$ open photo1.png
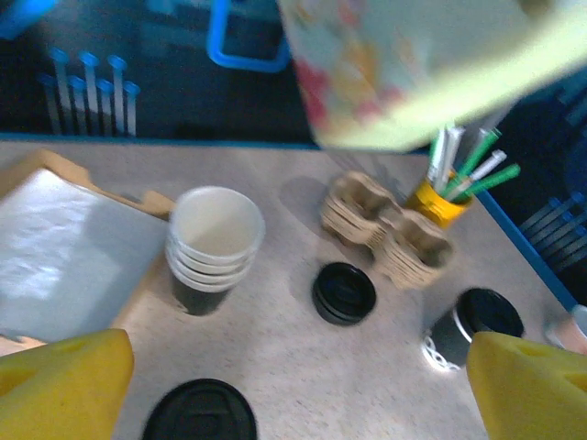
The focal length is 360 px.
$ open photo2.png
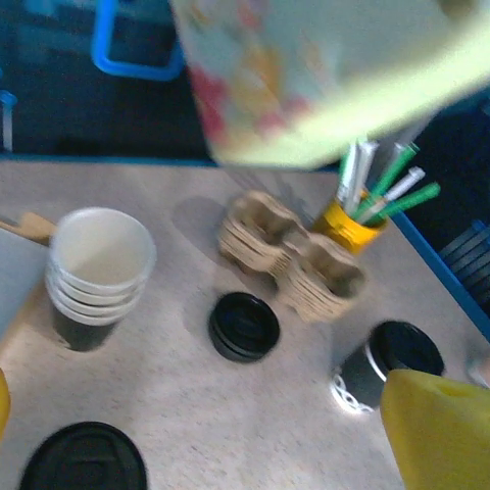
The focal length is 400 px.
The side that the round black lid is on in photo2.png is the left.
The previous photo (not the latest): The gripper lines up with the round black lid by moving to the left.
